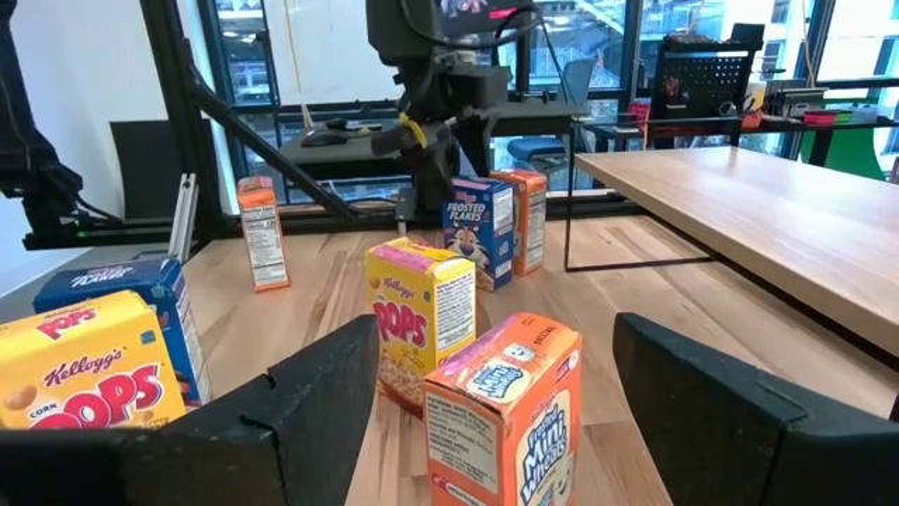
Query: If air were blown at the orange cereal box at 89,373 from the outside inward toward the photo's middle, which way would the orange cereal box at 89,373 be pushed, left or right?
Result: Right
Query: Would the orange cereal box at 89,373 get closer to the centre if the camera's view shifted right?
Result: No
